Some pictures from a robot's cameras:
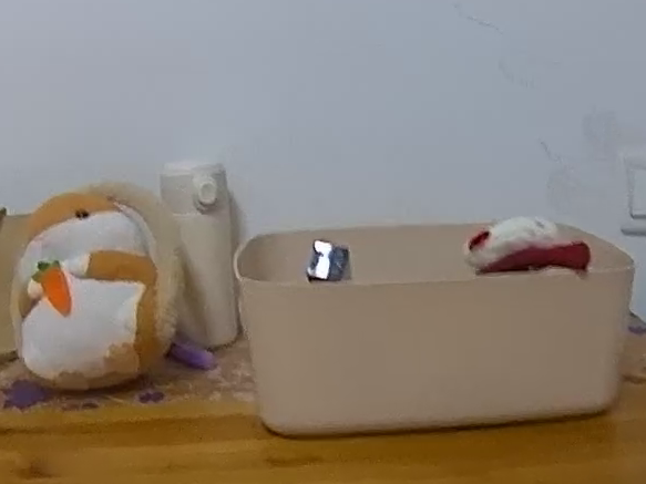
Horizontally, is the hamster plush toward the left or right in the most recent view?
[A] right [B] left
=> B
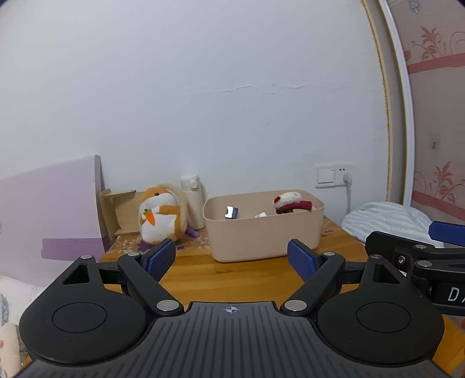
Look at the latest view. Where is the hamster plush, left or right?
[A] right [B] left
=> B
